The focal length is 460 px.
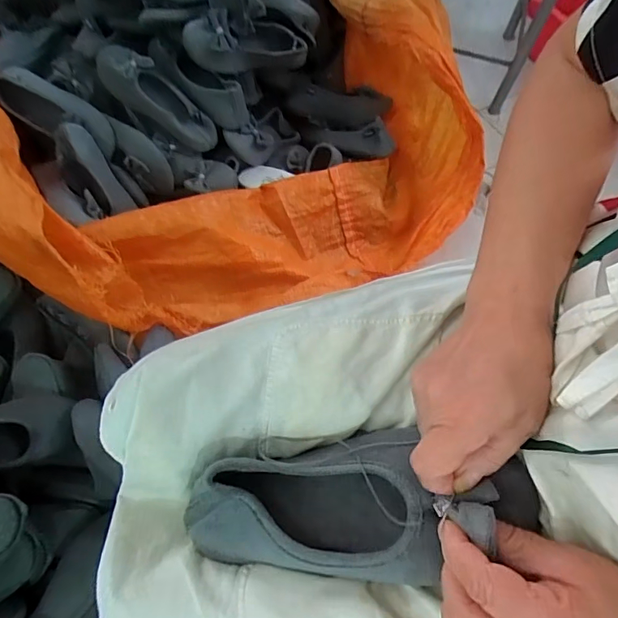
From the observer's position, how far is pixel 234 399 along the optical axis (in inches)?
13.34

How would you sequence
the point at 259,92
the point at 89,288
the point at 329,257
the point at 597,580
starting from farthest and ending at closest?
1. the point at 259,92
2. the point at 329,257
3. the point at 89,288
4. the point at 597,580

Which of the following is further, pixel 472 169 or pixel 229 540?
pixel 472 169

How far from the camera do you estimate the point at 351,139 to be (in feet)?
3.18

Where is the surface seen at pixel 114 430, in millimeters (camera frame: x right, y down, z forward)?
(-149, 93, 349)

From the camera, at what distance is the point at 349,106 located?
1.06m

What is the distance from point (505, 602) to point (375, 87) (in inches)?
42.05

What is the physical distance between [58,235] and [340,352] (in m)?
0.54

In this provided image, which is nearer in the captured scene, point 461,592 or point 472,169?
point 461,592

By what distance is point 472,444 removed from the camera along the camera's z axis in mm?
263

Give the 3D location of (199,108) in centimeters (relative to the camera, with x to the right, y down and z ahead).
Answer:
(-21.0, -38.4, 87.3)

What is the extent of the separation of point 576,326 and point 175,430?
0.27 metres

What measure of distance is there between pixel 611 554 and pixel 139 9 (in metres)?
1.09

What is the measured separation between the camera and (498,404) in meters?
0.26

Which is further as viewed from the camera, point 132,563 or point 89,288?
point 89,288

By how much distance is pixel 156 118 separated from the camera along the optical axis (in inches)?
34.04

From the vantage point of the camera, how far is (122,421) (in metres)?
0.35

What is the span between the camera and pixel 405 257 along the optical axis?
0.86 metres

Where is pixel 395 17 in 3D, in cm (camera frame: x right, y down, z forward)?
(16.9, -57.1, 89.4)

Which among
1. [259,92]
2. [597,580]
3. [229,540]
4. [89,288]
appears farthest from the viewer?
[259,92]

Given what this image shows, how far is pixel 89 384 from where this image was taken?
2.345 feet

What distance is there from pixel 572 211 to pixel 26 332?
2.658ft

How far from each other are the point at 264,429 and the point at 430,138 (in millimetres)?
868
